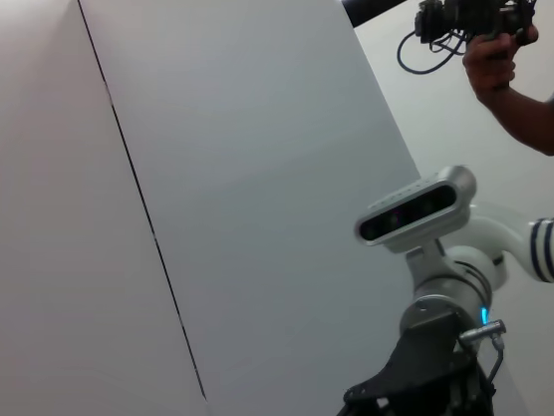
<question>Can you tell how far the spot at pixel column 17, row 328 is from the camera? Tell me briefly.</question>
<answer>The range from the camera to the spot at pixel column 17, row 328 is 65.7 cm.</answer>
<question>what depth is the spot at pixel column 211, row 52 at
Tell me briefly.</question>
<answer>From the lens, the spot at pixel column 211, row 52 is about 97.1 cm away.</answer>
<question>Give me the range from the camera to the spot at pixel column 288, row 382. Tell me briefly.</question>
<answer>The spot at pixel column 288, row 382 has a depth from the camera of 85.8 cm.</answer>
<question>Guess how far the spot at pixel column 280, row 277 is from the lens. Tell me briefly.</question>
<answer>The depth of the spot at pixel column 280, row 277 is 88.6 cm.</answer>
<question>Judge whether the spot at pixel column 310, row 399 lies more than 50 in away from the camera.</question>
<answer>No.</answer>
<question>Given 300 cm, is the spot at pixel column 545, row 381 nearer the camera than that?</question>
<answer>Yes.</answer>
